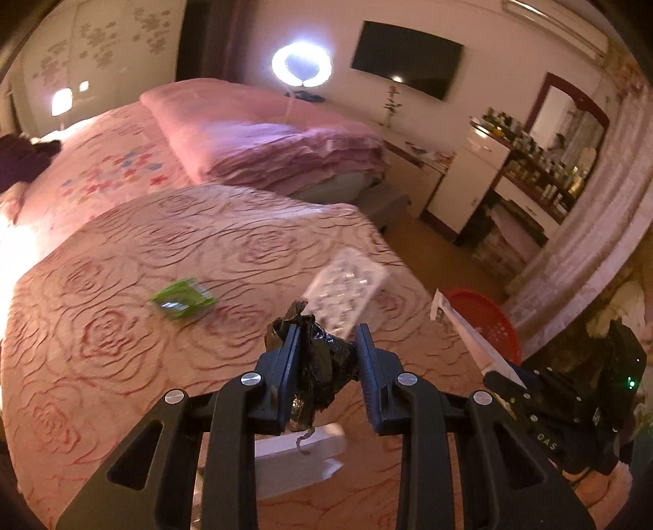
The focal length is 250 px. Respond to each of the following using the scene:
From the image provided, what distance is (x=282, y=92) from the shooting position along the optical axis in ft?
7.934

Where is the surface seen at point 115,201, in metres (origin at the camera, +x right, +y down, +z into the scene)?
(-0.581, -0.193, 0.492)

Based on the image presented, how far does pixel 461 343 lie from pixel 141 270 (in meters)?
0.410

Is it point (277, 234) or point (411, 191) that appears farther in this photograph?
point (411, 191)

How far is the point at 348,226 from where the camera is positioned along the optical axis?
0.392m

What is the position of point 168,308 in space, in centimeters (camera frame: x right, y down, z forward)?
(-14.8, 3.4, 20.1)

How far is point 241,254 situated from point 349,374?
23.4cm

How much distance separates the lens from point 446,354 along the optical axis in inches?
10.69

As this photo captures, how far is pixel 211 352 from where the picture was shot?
8.22 inches

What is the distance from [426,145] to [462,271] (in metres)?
1.032

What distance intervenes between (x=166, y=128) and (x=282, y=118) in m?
0.459

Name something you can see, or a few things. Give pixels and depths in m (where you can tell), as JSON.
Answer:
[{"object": "white cabinet", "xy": [469, 183], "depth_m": 1.288}, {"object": "clear blister tray", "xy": [347, 285]}, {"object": "crumpled black plastic bag", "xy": [322, 367], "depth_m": 0.102}, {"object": "rose-patterned bedspread", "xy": [122, 326], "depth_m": 0.190}, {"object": "green wrapper", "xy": [181, 297], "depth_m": 0.214}, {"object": "folded pink quilt", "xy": [265, 138], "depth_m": 0.641}]

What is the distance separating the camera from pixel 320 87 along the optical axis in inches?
82.01

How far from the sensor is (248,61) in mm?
2518

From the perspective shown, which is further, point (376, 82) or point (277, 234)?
point (376, 82)

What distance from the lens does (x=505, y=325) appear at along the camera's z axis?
1.339 ft

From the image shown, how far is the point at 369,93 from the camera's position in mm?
1800

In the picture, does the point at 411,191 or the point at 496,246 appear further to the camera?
the point at 411,191
